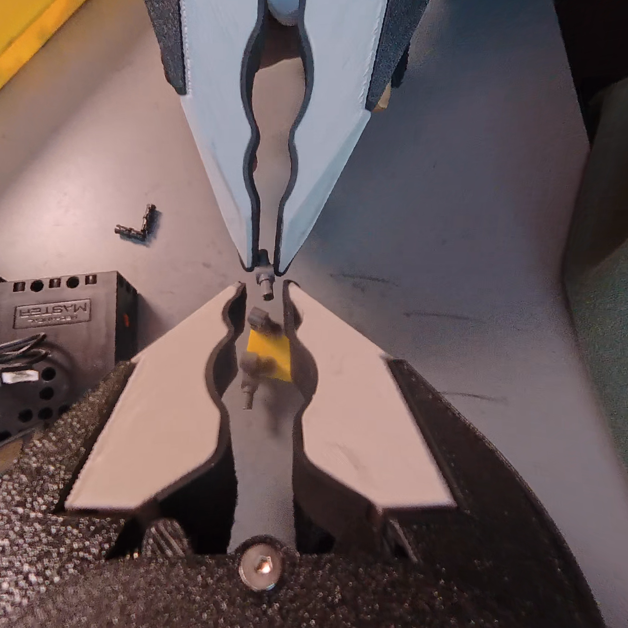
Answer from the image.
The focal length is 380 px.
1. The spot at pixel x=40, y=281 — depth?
Approximately 156mm.
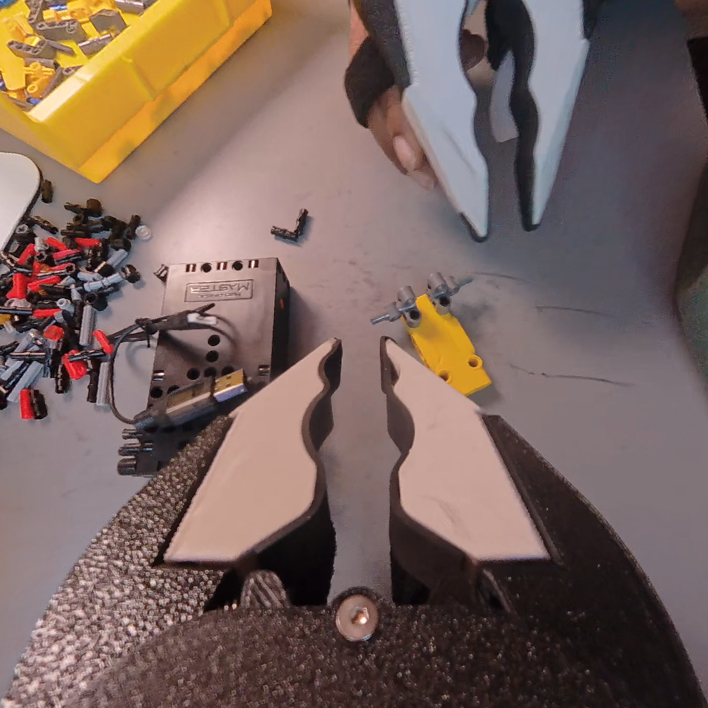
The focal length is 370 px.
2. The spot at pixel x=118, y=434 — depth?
Approximately 190mm.
